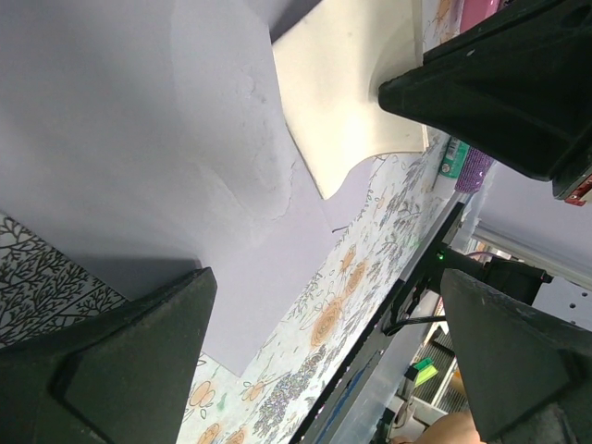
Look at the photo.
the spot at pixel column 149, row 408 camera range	10.1 cm
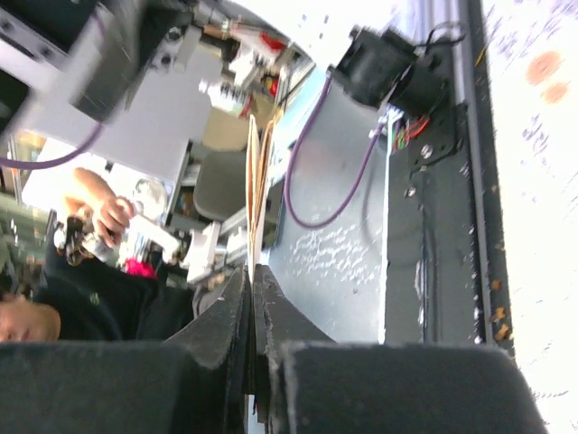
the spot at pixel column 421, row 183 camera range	51.1 cm
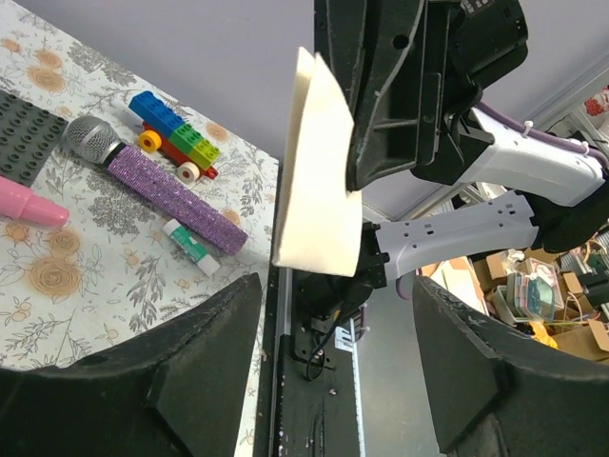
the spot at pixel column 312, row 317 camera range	57.1 cm
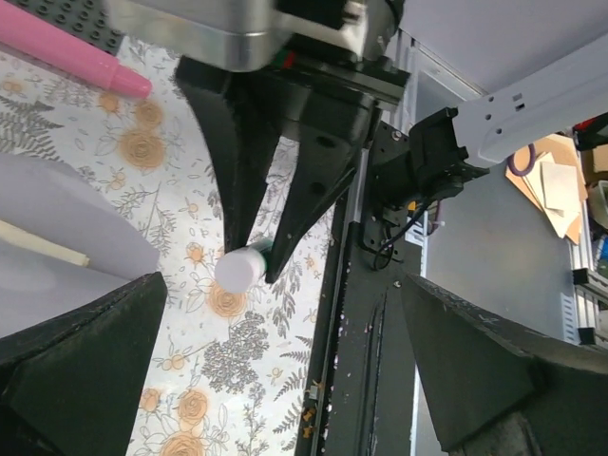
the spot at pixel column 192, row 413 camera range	36.2 cm
